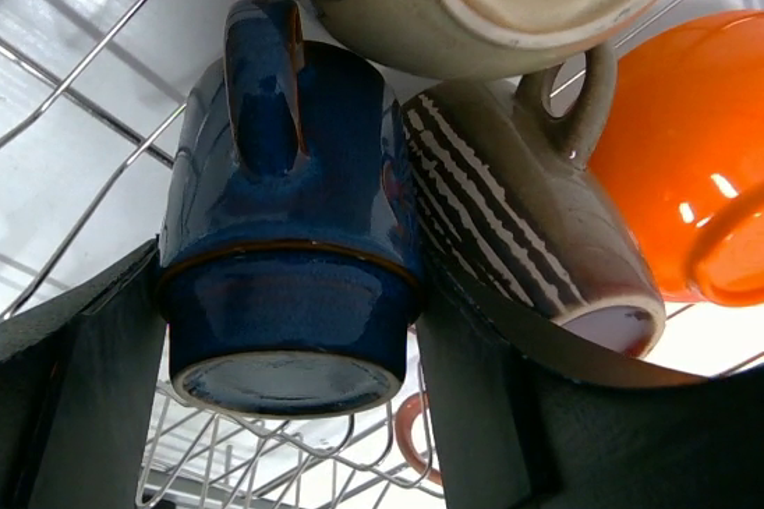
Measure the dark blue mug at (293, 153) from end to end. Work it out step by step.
Physical size ≈ 9.6 cm
Edges: (286, 417), (297, 9)
Size in pixels = √((297 - 286)² + (417 - 9)²) = 408 px
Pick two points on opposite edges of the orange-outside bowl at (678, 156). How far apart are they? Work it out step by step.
Physical size ≈ 9.6 cm
Edges: (676, 27), (676, 300)
Size in pixels = 300 - 27 = 273 px
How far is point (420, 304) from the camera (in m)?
0.120
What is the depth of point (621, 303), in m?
0.118
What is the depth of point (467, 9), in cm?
10.1
